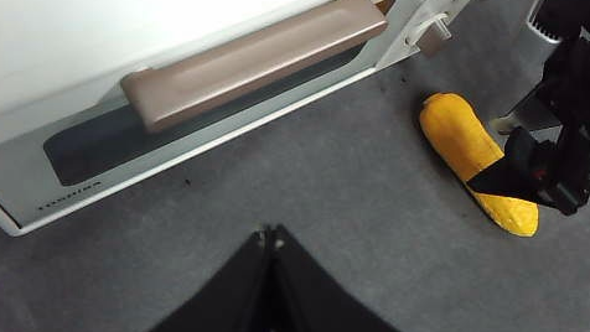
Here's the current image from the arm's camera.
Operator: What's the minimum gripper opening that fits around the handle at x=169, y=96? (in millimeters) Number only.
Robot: 26
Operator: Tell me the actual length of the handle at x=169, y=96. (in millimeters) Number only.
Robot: 132
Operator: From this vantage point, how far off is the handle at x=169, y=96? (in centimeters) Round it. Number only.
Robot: 25
